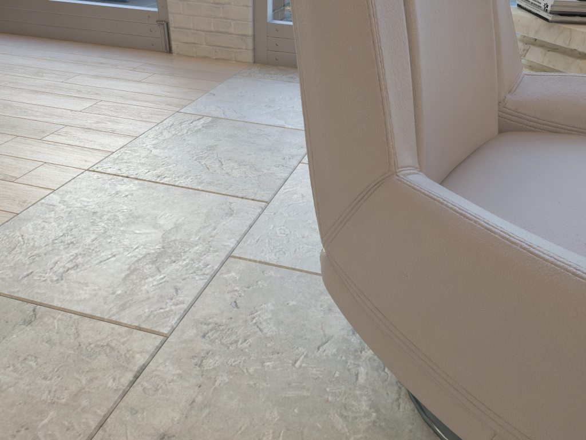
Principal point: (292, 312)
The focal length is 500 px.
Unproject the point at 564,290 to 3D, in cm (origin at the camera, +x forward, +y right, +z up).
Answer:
(49, 26, 2)

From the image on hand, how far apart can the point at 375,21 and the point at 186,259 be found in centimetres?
90

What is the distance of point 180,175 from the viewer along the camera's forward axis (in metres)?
1.81

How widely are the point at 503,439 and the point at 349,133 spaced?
43 cm

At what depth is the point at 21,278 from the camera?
1294 mm

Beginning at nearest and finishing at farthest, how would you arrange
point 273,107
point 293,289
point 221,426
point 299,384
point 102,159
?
1. point 221,426
2. point 299,384
3. point 293,289
4. point 102,159
5. point 273,107

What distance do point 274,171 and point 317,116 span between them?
3.91 ft

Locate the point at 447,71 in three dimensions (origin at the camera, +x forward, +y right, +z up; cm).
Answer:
(83, 26, 40)

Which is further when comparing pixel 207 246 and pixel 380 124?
pixel 207 246

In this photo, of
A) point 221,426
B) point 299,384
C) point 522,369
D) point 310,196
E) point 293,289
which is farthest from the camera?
point 310,196

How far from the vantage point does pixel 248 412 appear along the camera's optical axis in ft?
3.22

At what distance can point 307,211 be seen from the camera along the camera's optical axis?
1.63 meters

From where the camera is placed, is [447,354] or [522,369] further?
[447,354]

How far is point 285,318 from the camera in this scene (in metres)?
1.21

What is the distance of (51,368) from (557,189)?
1.03 metres

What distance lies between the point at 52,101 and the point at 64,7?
4.32 feet

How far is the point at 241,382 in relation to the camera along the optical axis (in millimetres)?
1043

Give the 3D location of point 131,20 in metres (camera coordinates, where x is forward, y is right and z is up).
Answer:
(3.14, -1.02, 1.84)

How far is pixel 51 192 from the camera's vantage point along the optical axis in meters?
1.67

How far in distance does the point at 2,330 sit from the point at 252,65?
2474 millimetres

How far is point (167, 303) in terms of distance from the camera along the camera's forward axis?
1234 millimetres

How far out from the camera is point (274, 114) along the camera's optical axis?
2.36 m

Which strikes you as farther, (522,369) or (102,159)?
(102,159)
